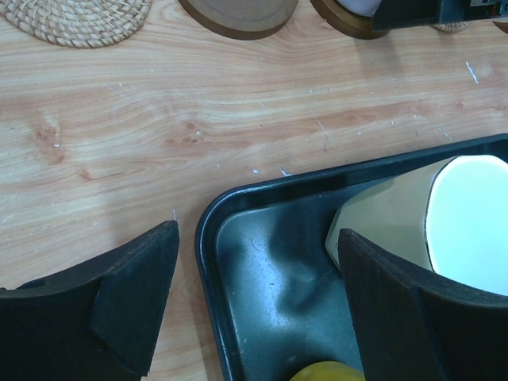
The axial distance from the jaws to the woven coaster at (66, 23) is 138 millimetres.
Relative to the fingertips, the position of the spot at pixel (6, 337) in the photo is lower.
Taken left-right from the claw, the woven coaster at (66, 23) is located 134 millimetres left.
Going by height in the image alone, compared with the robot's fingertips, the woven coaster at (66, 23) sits higher.
